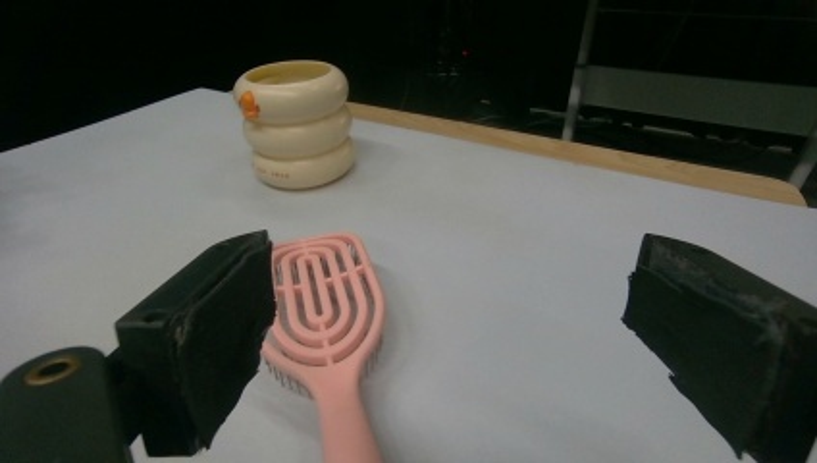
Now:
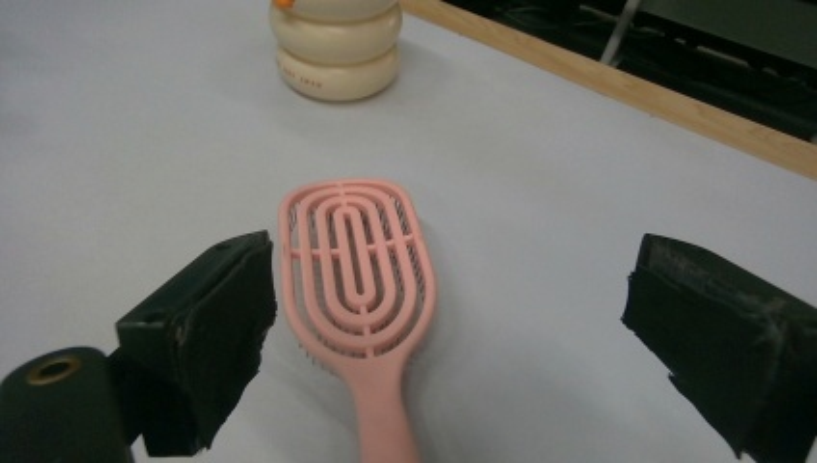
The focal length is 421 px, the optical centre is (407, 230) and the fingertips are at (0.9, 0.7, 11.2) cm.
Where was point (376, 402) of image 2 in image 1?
[336, 402]
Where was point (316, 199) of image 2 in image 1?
[283, 252]
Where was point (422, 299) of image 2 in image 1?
[373, 313]
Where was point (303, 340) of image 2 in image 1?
[272, 358]
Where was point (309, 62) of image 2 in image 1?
[277, 159]
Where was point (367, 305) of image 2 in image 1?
[325, 323]
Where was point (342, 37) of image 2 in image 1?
[301, 135]
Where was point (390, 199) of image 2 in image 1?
[345, 245]
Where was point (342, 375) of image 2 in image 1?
[305, 381]
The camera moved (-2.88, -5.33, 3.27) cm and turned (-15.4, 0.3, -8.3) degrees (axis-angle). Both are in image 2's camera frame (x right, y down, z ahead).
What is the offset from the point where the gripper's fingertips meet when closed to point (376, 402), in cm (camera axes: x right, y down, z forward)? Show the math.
Same point in image 1: (336, 402)
Lens distortion: small
Without the rotation = (336, 402) rotated by (15.4, -0.3, 8.3) degrees = (324, 270)
Parallax in y = 270 - 402 = -132 px
Pixels from centre = 270 - 230 = 40 px
Depth = (focal length * move down - pixels from centre * move ahead) / parallax = (421 * (-5.33) - 40 * 3.27) / (-132) = (-2243.93 - 130.8) / (-132) = -2374.73 / (-132) = 18.0 cm
Right of the camera = (x - centre x) * depth / focal length = (376 - 407) * 18.0 / 421 = -1.3 cm
Down from the camera = (y - centre y) * depth / focal length = (402 - 230) * 18.0 / 421 = 7.4 cm
Offset = (right, down, depth) - fingertips = (-1.3, 7.4, 18.0) - (0.9, 0.7, 11.2) = (-2.2, 6.7, 6.8) cm
Between the fingers? no
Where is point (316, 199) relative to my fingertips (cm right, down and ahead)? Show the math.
Same point in image 1: (283, 252)
Lens distortion: small
Without the rotation = (283, 252) rotated by (15.4, -0.3, 8.3) degrees = (283, 119)
Parallax in y = 119 - 199 = -80 px
Pixels from centre = 119 - 230 = -111 px
Depth = (focal length * move down - pixels from centre * move ahead) / parallax = (421 * (-5.33) - (-111) * 3.27) / (-80) = (-2243.93 - (-362.97)) / (-80) = -1880.96 / (-80) = 23.5 cm
Right of the camera = (x - centre x) * depth / focal length = (316 - 407) * 23.5 / 421 = -5.1 cm
Down from the camera = (y - centre y) * depth / focal length = (199 - 230) * 23.5 / 421 = -1.7 cm
Offset = (right, down, depth) - fingertips = (-5.1, -1.7, 23.5) - (0.9, 0.7, 11.2) = (-6.0, -2.4, 12.3) cm
Between the fingers? no
